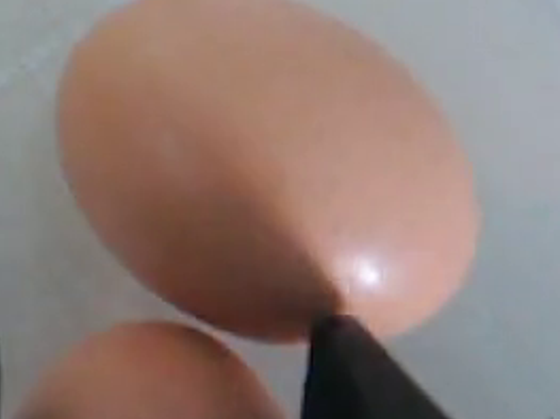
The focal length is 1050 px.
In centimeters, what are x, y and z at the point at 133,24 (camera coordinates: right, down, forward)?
(-1.9, -2.4, 13.2)

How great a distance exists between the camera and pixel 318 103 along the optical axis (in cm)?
12.4

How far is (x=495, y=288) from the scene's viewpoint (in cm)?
18.6

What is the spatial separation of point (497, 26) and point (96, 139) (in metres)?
0.094

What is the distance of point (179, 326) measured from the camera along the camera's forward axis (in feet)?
0.414

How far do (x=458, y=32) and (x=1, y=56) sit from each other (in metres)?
0.082

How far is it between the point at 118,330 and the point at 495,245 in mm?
85

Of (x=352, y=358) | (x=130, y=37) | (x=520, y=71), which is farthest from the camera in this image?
(x=520, y=71)

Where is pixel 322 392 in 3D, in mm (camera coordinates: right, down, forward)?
(4, 18, 109)

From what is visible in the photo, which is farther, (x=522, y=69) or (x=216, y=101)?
(x=522, y=69)

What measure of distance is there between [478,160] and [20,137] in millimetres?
80

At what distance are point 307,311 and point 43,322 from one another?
56 millimetres

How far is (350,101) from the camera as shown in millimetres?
126

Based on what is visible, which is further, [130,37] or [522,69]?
[522,69]

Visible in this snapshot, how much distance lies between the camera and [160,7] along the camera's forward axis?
0.134 m

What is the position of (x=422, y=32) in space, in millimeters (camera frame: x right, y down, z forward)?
(25, -32, 190)

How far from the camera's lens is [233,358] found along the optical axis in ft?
0.409

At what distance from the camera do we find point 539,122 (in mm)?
194

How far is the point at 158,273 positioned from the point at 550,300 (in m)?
0.087

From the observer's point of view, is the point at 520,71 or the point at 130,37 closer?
the point at 130,37

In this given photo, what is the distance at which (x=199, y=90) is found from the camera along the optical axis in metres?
0.124

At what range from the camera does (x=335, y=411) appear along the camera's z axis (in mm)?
104

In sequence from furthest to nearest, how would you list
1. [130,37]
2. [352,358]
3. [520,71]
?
[520,71], [130,37], [352,358]
